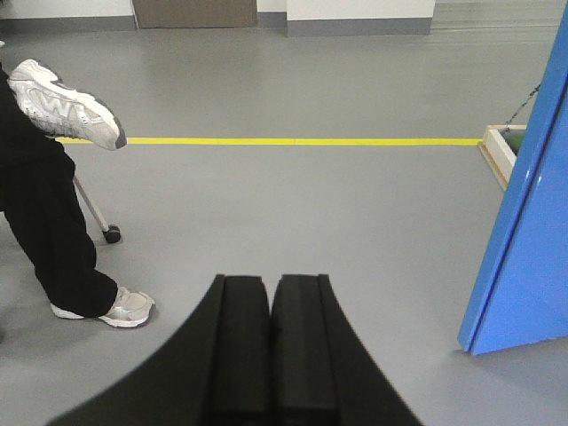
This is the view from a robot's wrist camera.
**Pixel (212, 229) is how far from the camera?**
~5.0 feet

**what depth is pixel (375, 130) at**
~6.6 feet

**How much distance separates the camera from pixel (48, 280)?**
~3.7 feet

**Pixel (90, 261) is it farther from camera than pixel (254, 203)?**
No

